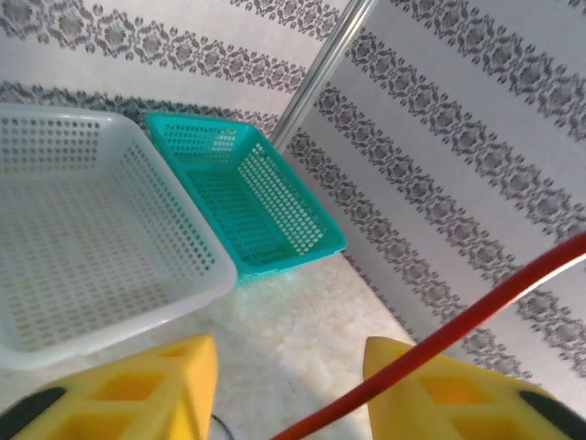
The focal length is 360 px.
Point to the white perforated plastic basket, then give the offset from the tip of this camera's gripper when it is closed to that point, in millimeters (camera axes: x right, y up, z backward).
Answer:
(184, 206), offset (-144, 57, -409)

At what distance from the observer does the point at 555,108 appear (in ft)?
1.904

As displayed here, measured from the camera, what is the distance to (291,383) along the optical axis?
20.26 inches

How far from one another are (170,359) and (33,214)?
514 mm

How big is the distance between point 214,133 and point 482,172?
1.700 ft

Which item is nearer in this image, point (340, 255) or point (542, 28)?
point (542, 28)

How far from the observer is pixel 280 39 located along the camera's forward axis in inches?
28.36

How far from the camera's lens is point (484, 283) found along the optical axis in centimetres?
69.0

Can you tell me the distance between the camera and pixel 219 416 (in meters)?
0.079

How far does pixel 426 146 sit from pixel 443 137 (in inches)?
1.47

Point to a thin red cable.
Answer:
(476,313)

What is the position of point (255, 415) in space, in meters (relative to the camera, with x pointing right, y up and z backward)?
(-0.041, -0.245, -0.455)

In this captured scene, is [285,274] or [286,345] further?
[285,274]

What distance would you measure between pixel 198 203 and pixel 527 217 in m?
0.563

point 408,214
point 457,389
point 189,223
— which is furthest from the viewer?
point 408,214

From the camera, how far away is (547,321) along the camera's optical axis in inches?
24.83

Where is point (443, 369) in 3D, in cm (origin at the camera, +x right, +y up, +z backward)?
(3.1, -2.9, -7.2)

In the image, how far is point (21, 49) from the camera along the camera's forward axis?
1.539 feet

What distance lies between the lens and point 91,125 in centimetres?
53.3
